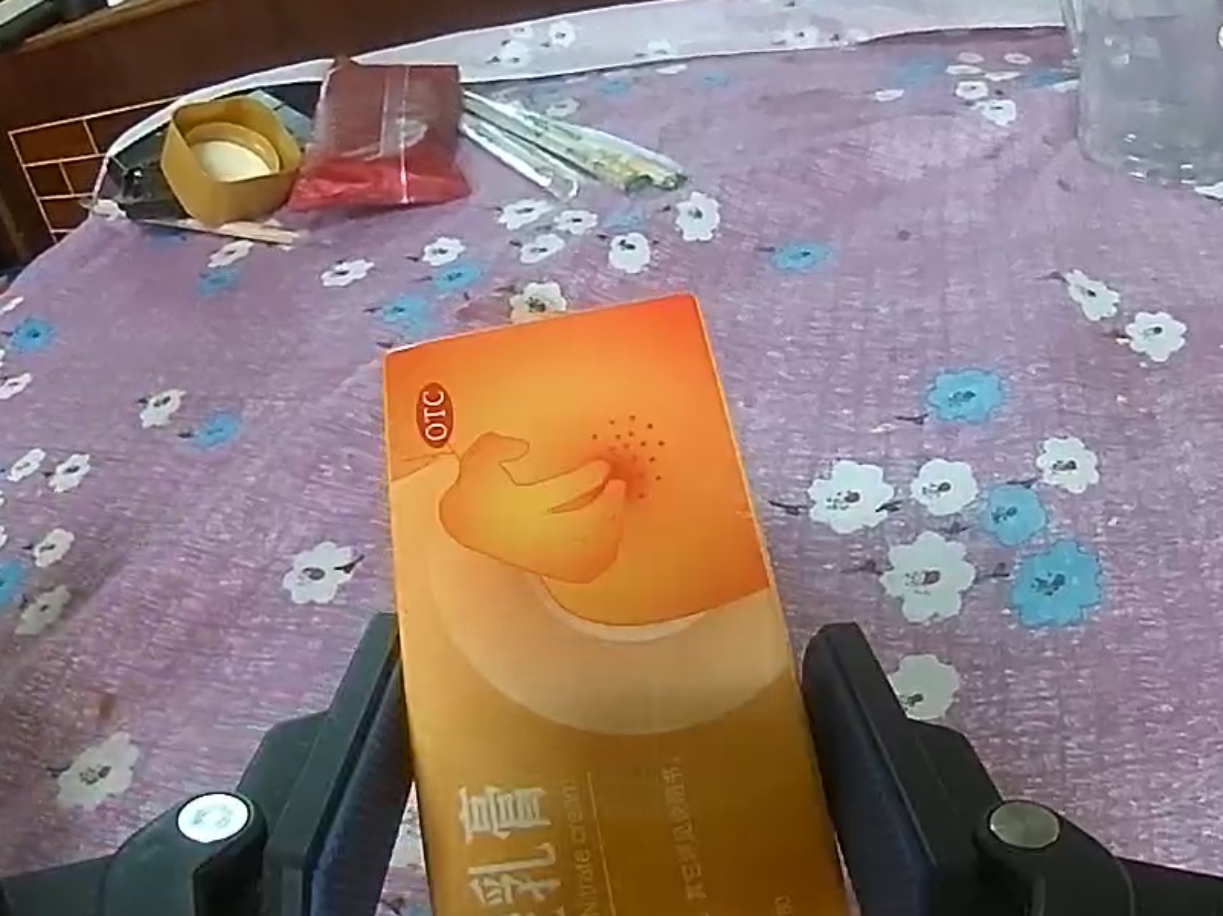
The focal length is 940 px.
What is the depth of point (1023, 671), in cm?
18.6
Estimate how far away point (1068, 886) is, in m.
0.065
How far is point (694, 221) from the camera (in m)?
0.352
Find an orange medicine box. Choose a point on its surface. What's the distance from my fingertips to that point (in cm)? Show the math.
Where the fingertips would meet: pixel (618, 650), depth ≈ 12.9 cm
Orange medicine box: pixel (613, 640), depth ≈ 10.6 cm
Ahead = object depth − fingertip depth = 10.6 − 12.9 = -2.3 cm
Right of the fingertips ≈ -0.1 cm
Down from the fingertips ≈ -0.8 cm
Straight-line distance = √(ahead² + right² + down²) = √((-2.3)² + (-0.1)² + (-0.8)²) = 2.4 cm
